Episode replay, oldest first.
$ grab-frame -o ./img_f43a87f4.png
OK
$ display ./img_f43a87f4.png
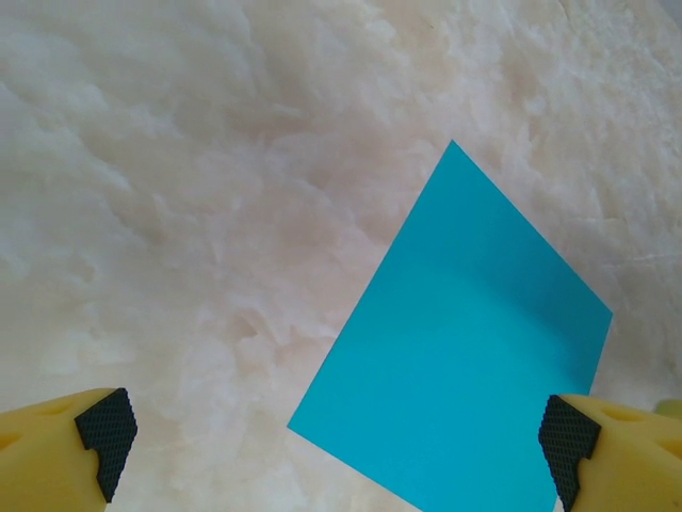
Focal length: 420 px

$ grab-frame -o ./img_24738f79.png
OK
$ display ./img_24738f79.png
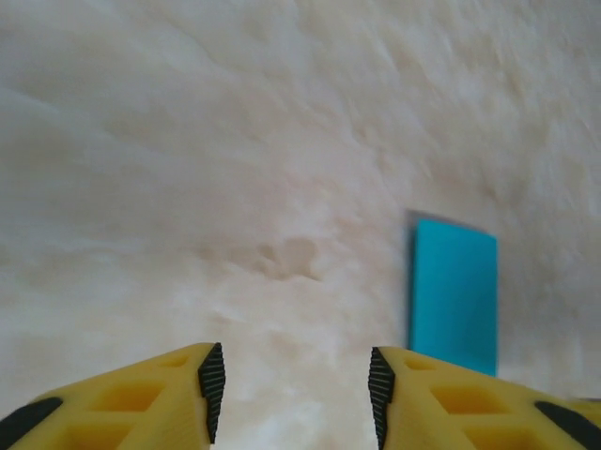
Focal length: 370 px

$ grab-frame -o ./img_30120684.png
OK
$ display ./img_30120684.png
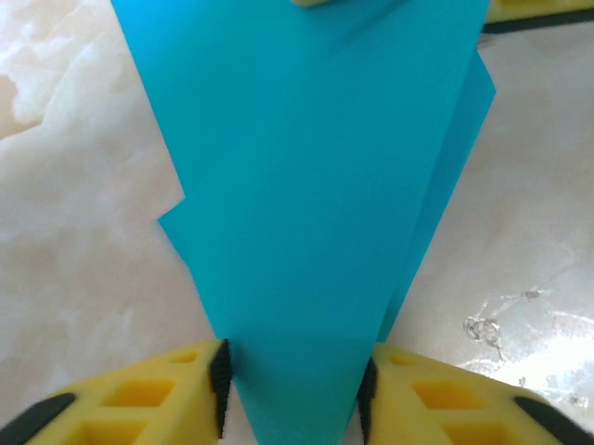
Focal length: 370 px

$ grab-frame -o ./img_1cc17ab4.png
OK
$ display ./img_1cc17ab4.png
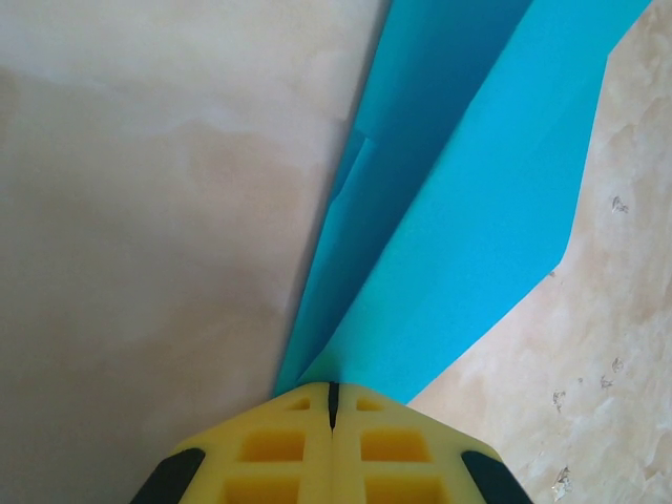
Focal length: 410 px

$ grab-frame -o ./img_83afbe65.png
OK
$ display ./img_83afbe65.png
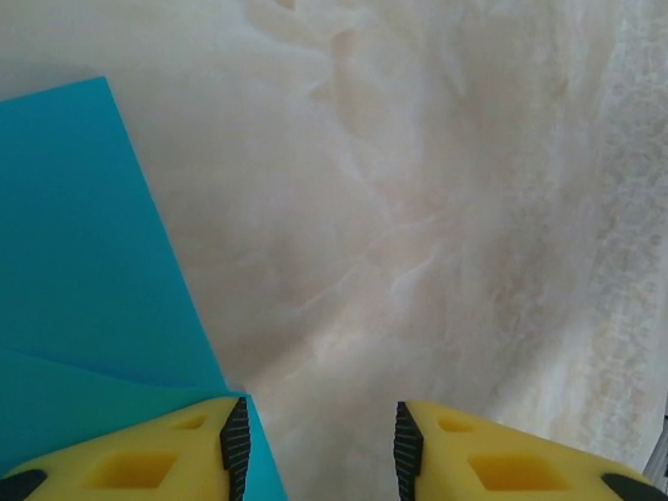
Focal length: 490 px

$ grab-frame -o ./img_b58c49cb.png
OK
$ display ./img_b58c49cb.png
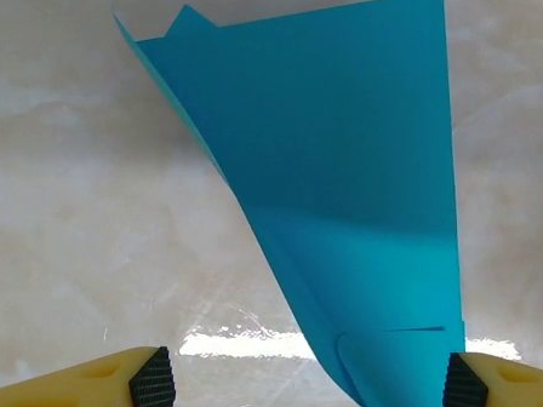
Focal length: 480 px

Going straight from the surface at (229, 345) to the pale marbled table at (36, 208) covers 3.1 inches.
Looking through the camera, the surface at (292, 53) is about 4.7 inches away.
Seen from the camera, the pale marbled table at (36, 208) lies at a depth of 6.4 inches.
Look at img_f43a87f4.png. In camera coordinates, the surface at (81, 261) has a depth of 6.3 inches.
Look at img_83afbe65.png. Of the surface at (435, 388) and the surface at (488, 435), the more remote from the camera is the surface at (435, 388).
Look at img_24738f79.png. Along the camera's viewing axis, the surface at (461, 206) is 12.3 inches out.
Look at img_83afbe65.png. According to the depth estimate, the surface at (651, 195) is 13.8 inches from the camera.
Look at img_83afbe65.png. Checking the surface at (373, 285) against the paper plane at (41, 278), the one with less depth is the paper plane at (41, 278).
